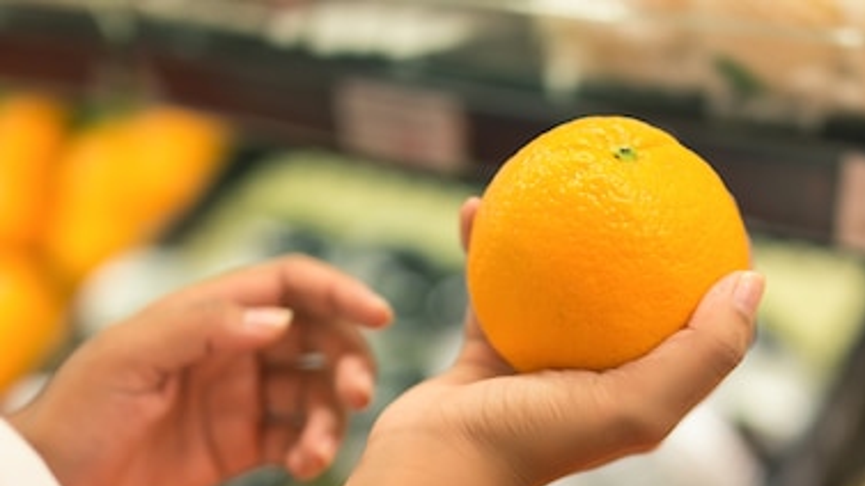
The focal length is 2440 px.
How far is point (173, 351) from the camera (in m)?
0.91
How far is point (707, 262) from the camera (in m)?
0.79
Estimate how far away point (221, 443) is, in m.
0.95
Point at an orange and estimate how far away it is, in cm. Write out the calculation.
Location: (599, 244)
Edge pixels: (478, 319), (717, 173)
Apparent size = sqrt((717 - 478)^2 + (319 - 173)^2) = 280 px
True size ≈ 8.9 cm
Depth = focal length * true size / apparent size = 2440 * 8.9 / 280 = 77.6 cm
